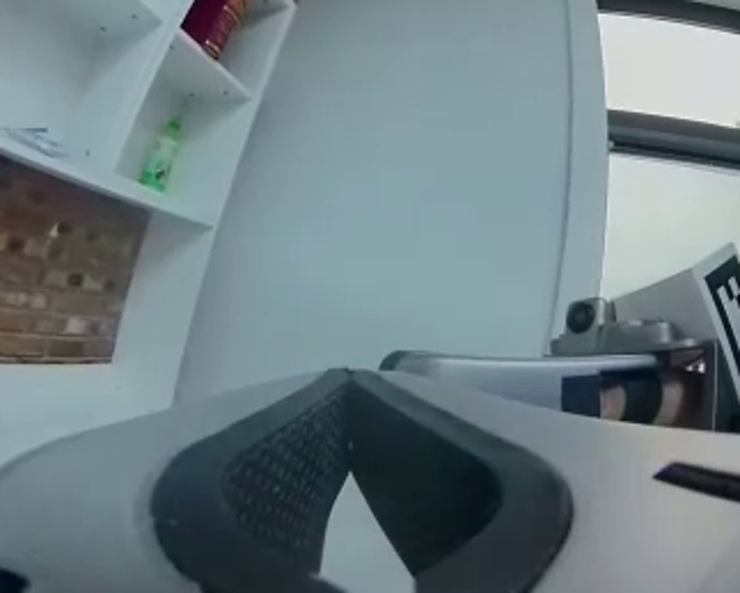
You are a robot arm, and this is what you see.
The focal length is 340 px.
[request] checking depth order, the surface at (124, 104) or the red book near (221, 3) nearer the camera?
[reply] The surface at (124, 104)
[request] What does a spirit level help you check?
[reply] Whether a surface is level
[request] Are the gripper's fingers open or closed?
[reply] The gripper looks closed, with the tips of its two dark fingers meeting.
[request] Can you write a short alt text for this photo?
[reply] A robot gripper's view of a pale wall, with white shelves on the left and a window on the right.
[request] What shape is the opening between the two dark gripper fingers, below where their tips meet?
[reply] It is roughly a triangle that narrows to a point at the top.
